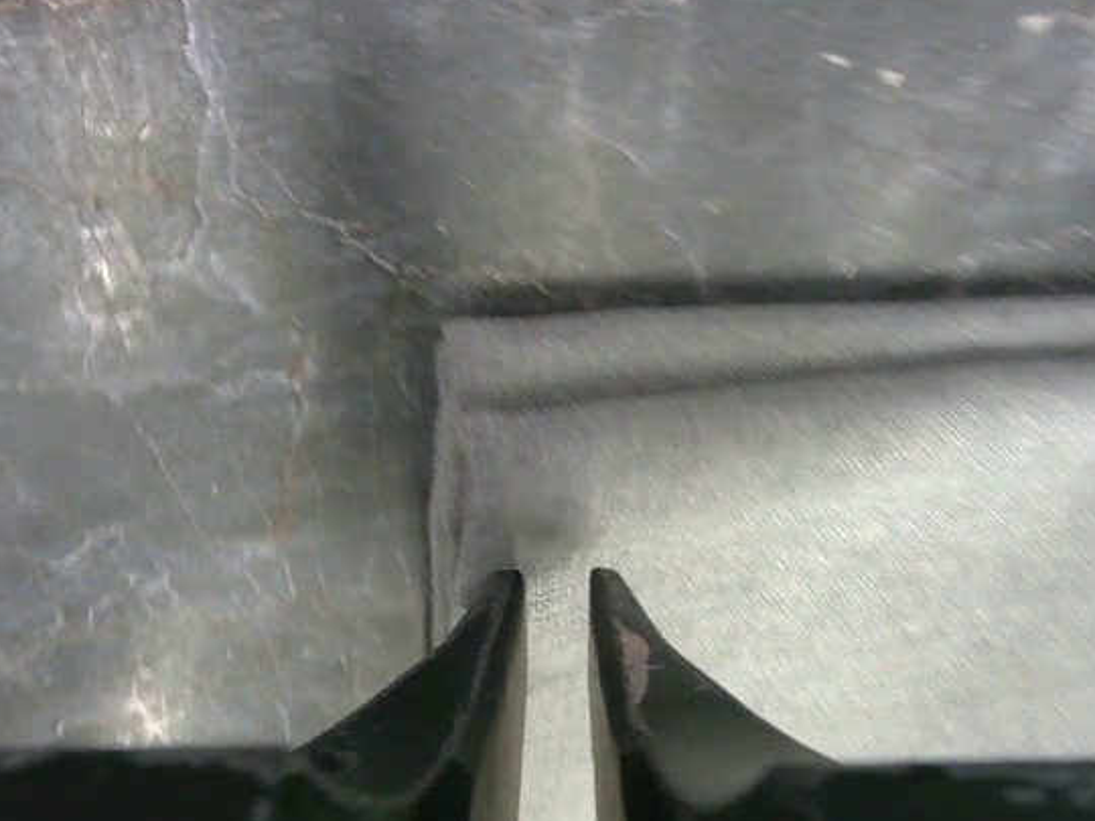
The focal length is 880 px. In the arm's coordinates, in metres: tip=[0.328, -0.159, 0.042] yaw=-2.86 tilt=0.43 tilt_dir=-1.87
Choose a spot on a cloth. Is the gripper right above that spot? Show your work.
Cloth: pixel (990, 521)
Going straight down, the gripper lands at: (523, 514)
Error right in the image: about 0.109 m
Error up in the image: about -0.019 m
Image right, in the arm's axes = (cos(yaw), sin(yaw)) = (cos(-2.86), sin(-2.86)) = (-0.961, -0.278)
Image up, in the arm's axes = (-sin(yaw), cos(yaw)) = (0.278, -0.961)
Move = error right * image right + error up * image up = 0.109 * (-0.961, -0.278) + (-0.019) * (0.278, -0.961) = (-0.110, -0.012) m
New position = tip + move = (0.328, -0.159) + (-0.110, -0.012) = (0.218, -0.171) m
Length of the move = sqrt((-0.110)^2 + (-0.012)^2) = 0.111 m
Lined up (within 0.02 m)? 0.111 >= 0.02, so no
